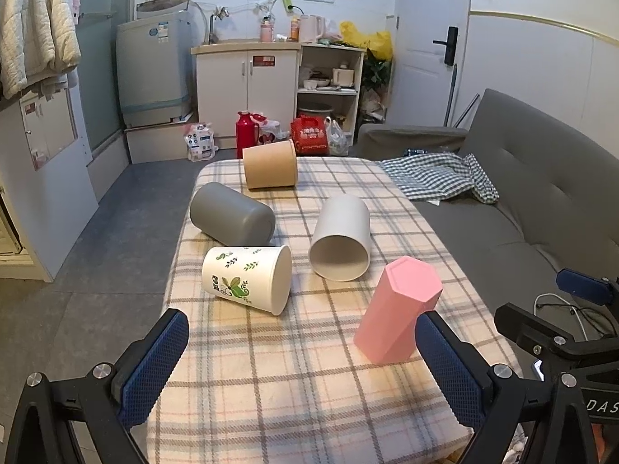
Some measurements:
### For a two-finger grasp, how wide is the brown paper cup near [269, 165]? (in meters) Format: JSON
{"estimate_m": 0.087}

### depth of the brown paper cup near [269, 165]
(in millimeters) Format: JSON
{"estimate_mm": 450}

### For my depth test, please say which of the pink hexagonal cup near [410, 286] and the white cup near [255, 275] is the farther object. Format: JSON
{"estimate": "white cup"}

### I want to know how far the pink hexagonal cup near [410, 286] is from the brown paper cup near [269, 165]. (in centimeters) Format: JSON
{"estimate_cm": 32.0}

